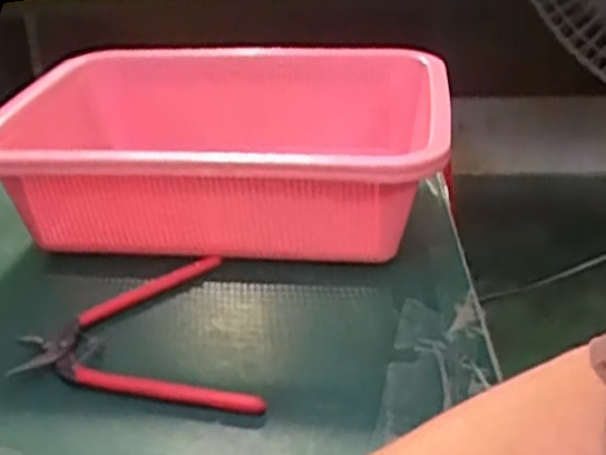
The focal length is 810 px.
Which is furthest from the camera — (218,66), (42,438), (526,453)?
(218,66)

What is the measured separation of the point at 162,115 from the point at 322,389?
0.313m

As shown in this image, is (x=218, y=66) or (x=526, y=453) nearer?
(x=526, y=453)

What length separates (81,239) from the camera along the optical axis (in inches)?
20.47

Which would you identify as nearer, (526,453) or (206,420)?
(526,453)

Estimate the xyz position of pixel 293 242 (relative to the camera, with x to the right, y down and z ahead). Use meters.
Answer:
(-0.006, 0.009, 0.502)

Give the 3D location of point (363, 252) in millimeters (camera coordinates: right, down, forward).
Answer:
(37, 15, 501)

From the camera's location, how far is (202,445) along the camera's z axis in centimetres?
38.6

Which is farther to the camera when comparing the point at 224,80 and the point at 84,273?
the point at 224,80

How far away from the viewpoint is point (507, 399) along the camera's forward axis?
0.988 ft

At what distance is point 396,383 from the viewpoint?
42.1 centimetres

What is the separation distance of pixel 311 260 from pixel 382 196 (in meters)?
0.072

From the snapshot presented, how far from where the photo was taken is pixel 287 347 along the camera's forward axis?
44.8cm

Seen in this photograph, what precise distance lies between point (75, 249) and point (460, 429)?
317 millimetres

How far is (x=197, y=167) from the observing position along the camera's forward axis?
45.6 cm

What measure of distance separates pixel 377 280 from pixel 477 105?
1.876 metres

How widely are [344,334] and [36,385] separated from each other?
16.8cm

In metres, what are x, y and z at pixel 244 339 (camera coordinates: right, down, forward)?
(-0.033, 0.063, 0.459)

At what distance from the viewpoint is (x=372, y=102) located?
2.022 feet

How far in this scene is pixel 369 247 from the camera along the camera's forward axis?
1.633 feet

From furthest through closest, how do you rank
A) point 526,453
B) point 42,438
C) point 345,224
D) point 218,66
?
point 218,66 → point 345,224 → point 42,438 → point 526,453

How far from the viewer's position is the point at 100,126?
0.637m

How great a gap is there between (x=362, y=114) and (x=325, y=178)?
0.179 m
